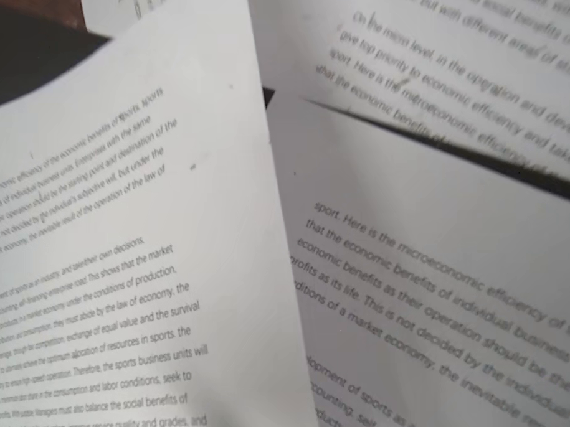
Along the camera's viewing axis, the surface at (x=219, y=223) is 14.5 centimetres out.
The camera is separated from the surface at (x=213, y=281) by 14.4 centimetres.
The z-distance from the camera to the surface at (x=86, y=20) is 20.2 centimetres.
The surface at (x=219, y=223) and the surface at (x=213, y=281) sit about 1.9 centimetres from each other.
The surface at (x=170, y=74) sits 15.5 centimetres from the camera.
Going straight from the surface at (x=395, y=406) to the surface at (x=170, y=74) covers 13.1 centimetres.
